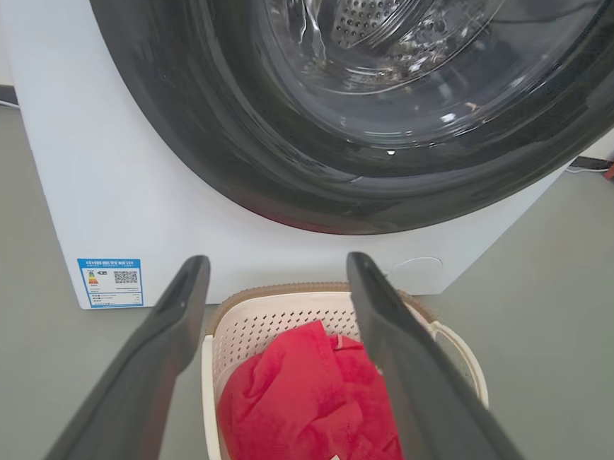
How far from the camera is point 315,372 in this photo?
406mm

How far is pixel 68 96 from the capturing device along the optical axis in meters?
0.25

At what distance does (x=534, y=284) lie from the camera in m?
0.73

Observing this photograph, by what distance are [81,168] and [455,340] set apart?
44.3cm

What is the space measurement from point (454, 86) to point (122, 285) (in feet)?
1.49

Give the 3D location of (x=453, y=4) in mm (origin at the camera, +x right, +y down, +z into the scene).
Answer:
(130, -201, 301)

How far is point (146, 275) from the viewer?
16.97 inches

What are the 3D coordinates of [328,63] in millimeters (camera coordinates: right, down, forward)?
(19, -149, 301)

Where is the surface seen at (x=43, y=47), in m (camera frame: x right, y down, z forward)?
(-0.187, -0.130, 0.220)

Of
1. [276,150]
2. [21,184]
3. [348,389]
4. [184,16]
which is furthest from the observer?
[21,184]

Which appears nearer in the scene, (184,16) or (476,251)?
(184,16)

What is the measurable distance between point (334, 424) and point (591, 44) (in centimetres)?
43.3

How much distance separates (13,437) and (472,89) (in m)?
0.59

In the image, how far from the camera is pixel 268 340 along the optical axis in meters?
0.44

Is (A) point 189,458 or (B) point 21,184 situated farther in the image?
(B) point 21,184

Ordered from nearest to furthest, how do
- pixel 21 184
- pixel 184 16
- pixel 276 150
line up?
pixel 184 16, pixel 276 150, pixel 21 184

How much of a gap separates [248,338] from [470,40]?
400 mm

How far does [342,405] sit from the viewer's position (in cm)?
39.3

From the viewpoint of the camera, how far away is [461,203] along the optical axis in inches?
15.09

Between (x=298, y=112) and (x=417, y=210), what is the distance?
0.548 feet

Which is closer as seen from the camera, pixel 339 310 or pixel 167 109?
pixel 167 109

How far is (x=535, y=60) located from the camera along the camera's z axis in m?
0.32

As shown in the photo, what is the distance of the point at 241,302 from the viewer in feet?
1.24
